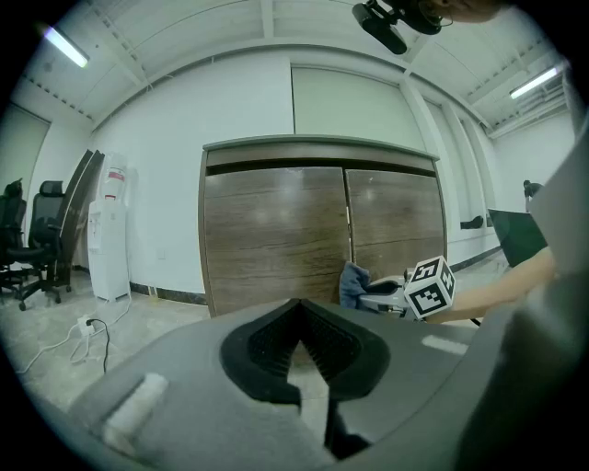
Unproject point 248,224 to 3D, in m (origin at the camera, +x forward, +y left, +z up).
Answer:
(0.317, 0.109, 0.022)

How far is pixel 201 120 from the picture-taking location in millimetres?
829

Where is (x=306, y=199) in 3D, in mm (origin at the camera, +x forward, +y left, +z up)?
(326, -26, 82)

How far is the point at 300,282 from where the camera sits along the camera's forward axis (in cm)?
32.2

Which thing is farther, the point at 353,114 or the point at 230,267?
the point at 353,114

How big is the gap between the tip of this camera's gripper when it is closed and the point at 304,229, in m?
0.224

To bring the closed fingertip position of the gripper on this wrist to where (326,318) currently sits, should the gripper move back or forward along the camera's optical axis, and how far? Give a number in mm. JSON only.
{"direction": "back", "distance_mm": 35}

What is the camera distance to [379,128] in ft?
3.495

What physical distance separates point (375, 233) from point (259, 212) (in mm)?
299

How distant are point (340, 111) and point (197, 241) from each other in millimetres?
1680

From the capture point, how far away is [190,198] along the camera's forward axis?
0.823 m

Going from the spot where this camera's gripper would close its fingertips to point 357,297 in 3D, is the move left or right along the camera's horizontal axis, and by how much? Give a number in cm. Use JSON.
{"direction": "right", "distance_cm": 13.8}

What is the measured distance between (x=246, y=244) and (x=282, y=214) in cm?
11.2

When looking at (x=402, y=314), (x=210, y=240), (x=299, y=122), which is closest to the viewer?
(x=402, y=314)

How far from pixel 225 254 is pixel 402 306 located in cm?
39.7

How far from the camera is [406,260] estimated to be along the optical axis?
33.3cm

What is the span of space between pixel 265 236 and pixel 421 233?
1.506 feet

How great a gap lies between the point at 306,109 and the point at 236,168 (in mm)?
1282

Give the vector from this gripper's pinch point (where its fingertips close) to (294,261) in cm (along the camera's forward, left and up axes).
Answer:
(21.2, 1.0, -1.4)

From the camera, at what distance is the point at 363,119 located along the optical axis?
3.485ft

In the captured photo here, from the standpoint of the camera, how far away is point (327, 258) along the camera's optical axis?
32.6cm

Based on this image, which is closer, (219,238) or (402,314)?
(402,314)

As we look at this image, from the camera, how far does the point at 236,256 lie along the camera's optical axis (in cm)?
31.4

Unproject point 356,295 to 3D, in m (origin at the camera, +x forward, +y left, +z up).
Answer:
(0.289, -0.143, -0.146)

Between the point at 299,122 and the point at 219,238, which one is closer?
the point at 219,238

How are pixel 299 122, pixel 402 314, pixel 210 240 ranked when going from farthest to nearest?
pixel 299 122 > pixel 210 240 > pixel 402 314

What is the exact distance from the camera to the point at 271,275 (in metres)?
0.319
